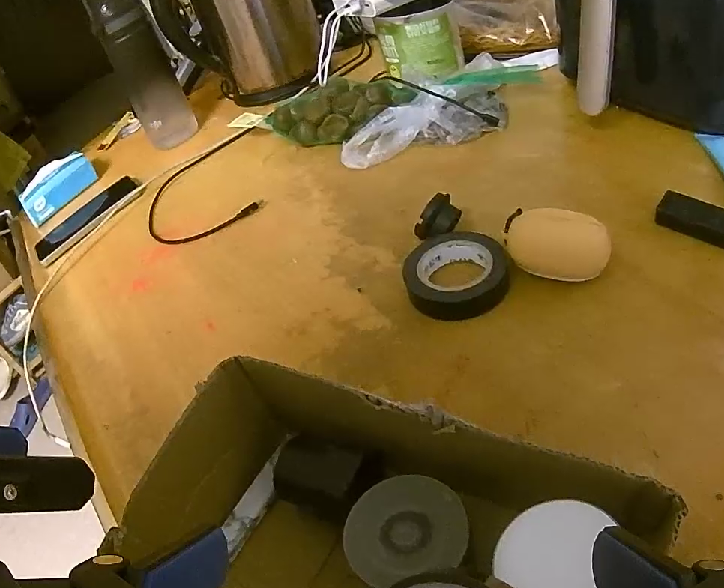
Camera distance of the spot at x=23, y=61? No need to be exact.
Estimated at 356 cm.

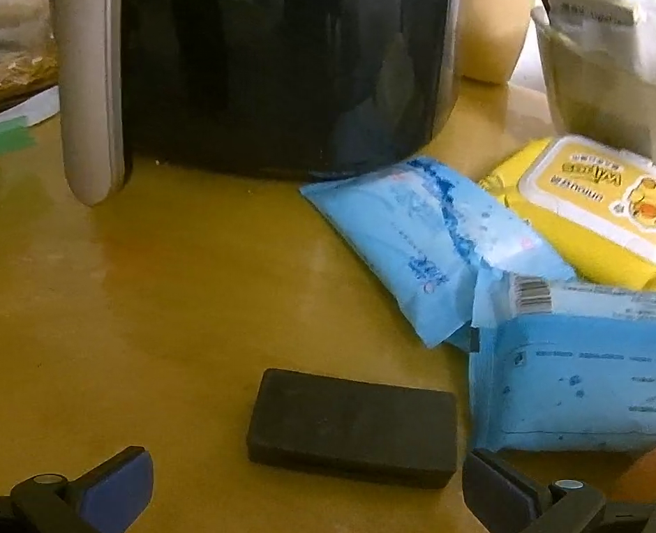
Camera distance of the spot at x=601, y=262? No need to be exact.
Estimated at 22 cm.

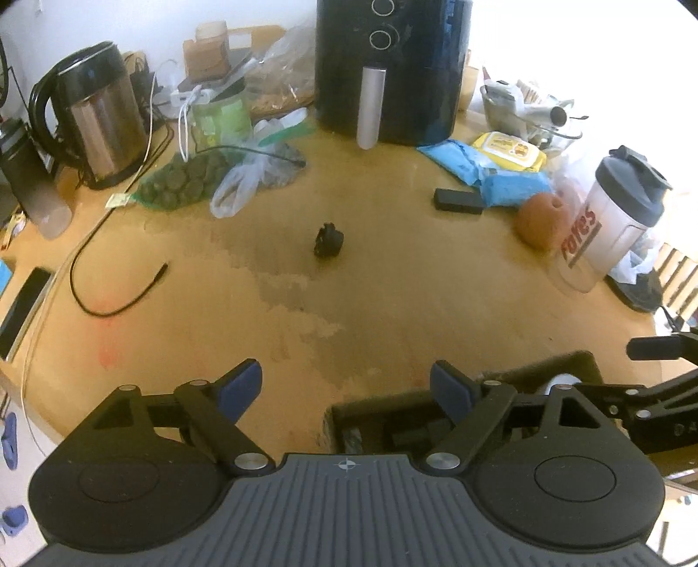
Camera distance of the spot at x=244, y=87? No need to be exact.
Estimated at 44 cm.

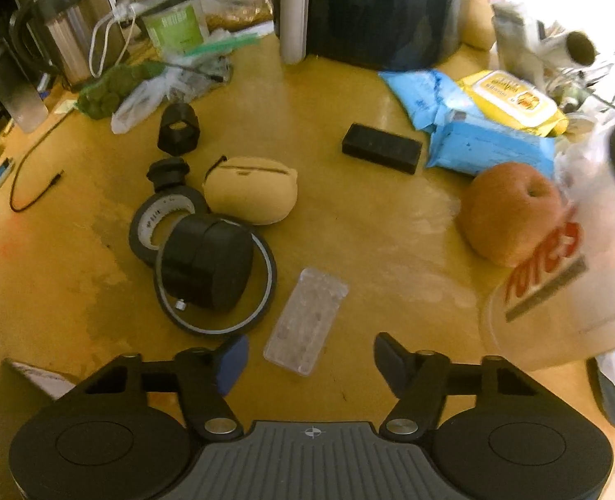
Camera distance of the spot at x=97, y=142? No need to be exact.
Estimated at 33 cm.

